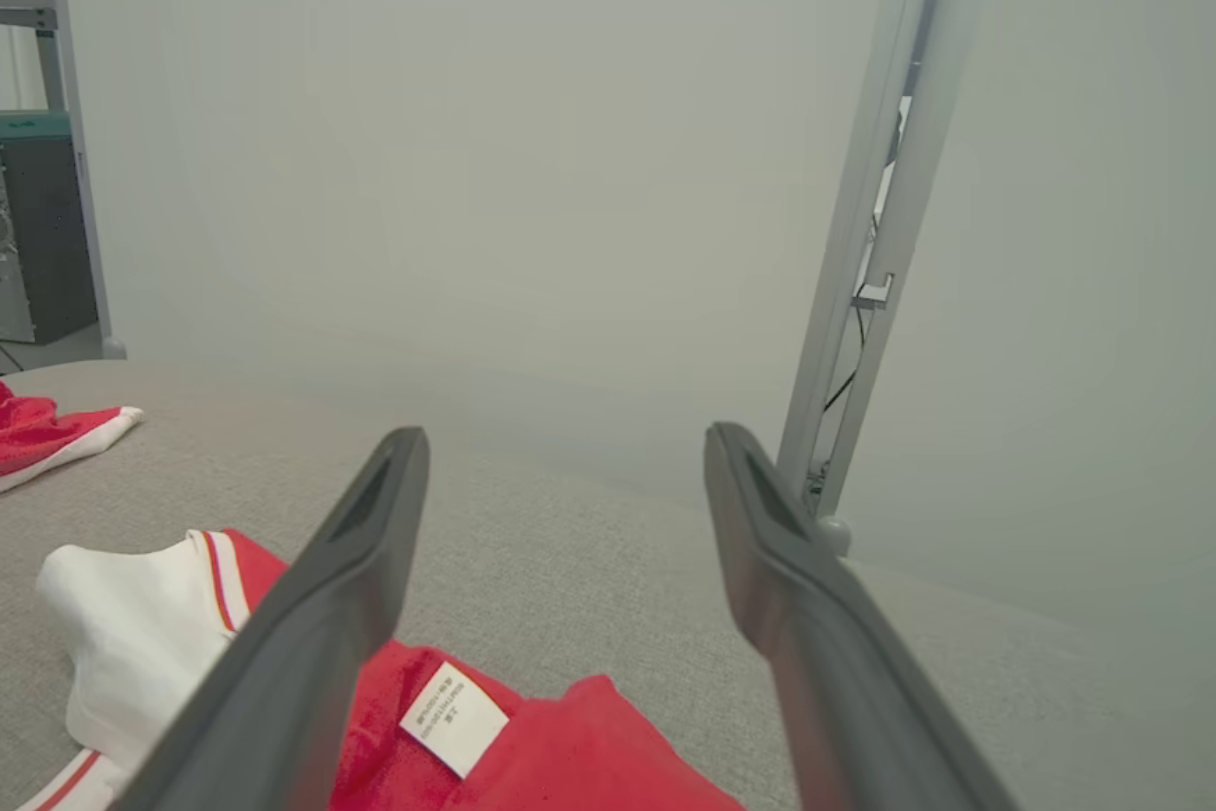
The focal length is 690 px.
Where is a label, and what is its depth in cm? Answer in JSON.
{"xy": [456, 722], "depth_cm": 22.1}
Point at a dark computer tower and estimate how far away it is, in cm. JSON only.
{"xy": [10, 174], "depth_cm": 129.3}
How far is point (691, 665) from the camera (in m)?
0.307
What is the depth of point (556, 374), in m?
0.759
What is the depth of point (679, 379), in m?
0.711
